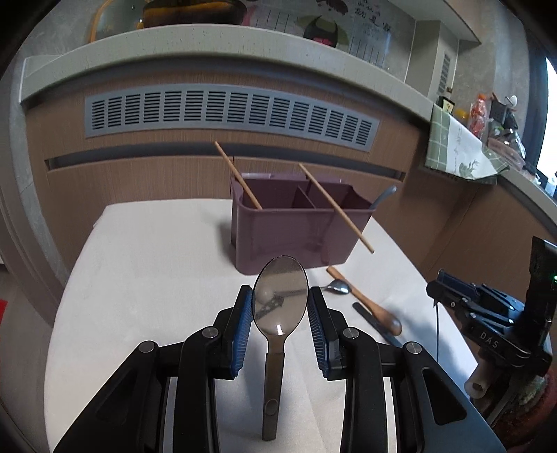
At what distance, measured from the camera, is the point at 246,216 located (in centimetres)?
21.9

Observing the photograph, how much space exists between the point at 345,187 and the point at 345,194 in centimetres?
1.2

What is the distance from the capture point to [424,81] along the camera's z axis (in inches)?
26.21

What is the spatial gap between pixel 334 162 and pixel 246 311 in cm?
40.0

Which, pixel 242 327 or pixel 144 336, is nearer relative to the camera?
pixel 242 327

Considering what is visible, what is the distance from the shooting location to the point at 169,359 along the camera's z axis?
0.066m

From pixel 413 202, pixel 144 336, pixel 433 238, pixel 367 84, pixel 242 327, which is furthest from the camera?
pixel 433 238

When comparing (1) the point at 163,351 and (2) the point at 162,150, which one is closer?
(1) the point at 163,351

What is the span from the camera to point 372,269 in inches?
13.17

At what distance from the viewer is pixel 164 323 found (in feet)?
0.642

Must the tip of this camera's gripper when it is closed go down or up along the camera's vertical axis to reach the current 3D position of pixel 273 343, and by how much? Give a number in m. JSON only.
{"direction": "down", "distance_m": 0.025}

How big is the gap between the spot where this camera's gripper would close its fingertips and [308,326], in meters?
0.129

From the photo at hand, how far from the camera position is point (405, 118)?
38.3cm

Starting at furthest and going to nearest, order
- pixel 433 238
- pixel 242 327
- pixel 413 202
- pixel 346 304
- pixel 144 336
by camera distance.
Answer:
pixel 433 238 > pixel 413 202 > pixel 346 304 > pixel 144 336 > pixel 242 327

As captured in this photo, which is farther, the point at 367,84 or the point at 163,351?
the point at 367,84

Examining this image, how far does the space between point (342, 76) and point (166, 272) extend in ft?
1.357

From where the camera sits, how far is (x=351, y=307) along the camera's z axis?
0.265 m

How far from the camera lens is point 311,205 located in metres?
0.268

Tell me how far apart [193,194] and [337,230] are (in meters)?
0.276

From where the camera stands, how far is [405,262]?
36.5cm

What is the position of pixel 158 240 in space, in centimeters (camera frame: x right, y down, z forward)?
(-18.2, 0.8, 28.9)

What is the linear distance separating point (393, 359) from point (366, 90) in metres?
0.439

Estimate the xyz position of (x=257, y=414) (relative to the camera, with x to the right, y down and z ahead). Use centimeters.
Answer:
(-1.9, 16.0, 14.3)

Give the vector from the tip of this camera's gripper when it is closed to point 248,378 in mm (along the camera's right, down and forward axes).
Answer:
(-28, 102, 41)

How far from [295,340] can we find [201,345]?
17.1cm

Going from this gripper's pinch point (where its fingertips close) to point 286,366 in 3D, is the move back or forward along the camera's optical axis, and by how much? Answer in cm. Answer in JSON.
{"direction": "forward", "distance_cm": 5.8}

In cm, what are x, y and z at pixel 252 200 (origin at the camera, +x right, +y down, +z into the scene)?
(-3.0, -4.1, 25.0)
